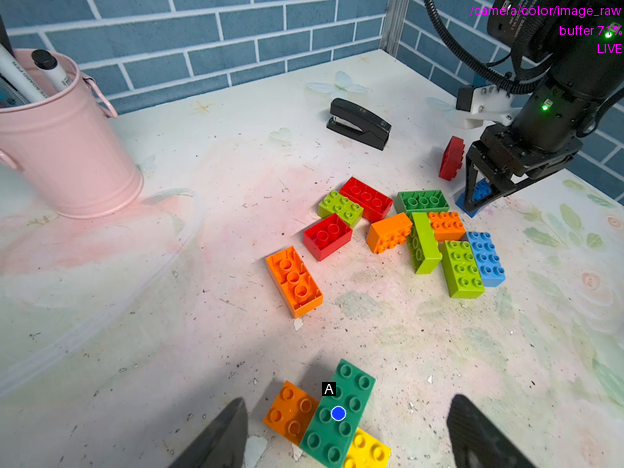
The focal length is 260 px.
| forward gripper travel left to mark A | 60 mm |
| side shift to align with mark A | 7 mm to the left |
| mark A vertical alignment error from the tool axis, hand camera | 99 mm down |
